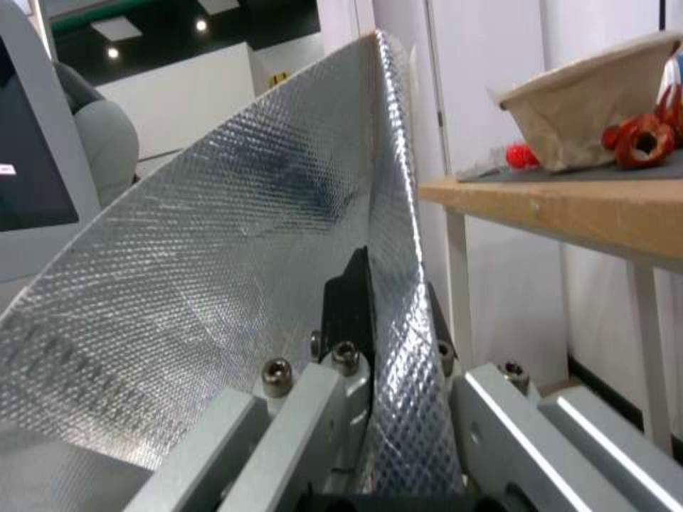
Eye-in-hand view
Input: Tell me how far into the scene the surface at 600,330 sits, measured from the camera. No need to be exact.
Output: Roughly 118cm
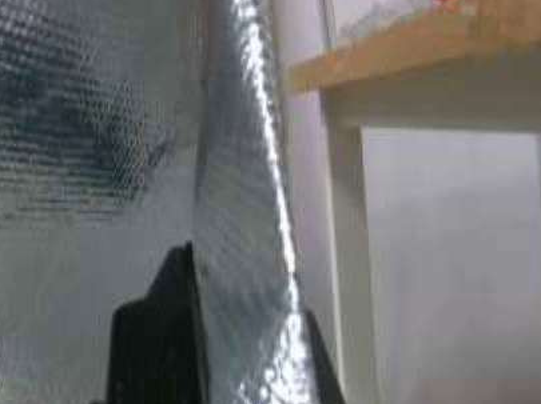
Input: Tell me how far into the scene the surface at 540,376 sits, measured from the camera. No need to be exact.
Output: Roughly 147cm
